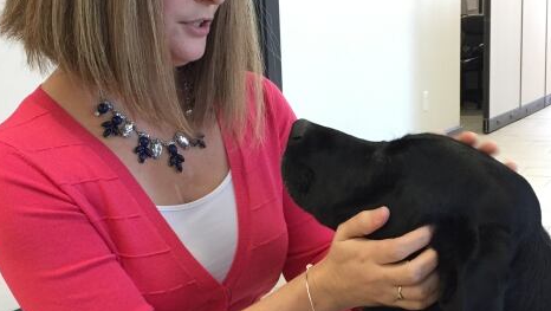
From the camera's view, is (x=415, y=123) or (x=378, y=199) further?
(x=415, y=123)

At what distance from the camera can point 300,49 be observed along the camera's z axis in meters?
3.25

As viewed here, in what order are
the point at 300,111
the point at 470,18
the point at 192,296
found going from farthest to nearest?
the point at 470,18
the point at 300,111
the point at 192,296

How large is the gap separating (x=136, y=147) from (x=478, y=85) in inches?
281

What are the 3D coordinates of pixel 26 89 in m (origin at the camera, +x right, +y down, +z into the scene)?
(-0.75, -0.20, 2.04)

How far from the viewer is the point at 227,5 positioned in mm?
1139

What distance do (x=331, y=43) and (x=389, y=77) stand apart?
92 cm

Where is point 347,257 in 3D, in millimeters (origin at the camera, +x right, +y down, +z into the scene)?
(83, 117, 806)

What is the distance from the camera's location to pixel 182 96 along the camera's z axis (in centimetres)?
116

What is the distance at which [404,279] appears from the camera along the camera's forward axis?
786 millimetres

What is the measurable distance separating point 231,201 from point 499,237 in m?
0.41

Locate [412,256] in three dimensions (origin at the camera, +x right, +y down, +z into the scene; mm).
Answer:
(159, 117, 813)

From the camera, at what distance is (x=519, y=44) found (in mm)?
6633

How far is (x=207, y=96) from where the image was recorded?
3.79ft

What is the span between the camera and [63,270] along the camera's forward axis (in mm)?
872

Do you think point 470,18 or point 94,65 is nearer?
point 94,65

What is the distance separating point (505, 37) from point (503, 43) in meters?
0.09

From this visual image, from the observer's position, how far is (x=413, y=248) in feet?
2.60

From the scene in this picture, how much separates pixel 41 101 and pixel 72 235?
0.22 metres

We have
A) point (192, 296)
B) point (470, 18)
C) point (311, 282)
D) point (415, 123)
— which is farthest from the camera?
point (470, 18)

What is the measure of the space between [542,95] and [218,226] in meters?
7.26

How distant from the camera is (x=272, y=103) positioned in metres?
1.27

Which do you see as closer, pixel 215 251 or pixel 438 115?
pixel 215 251
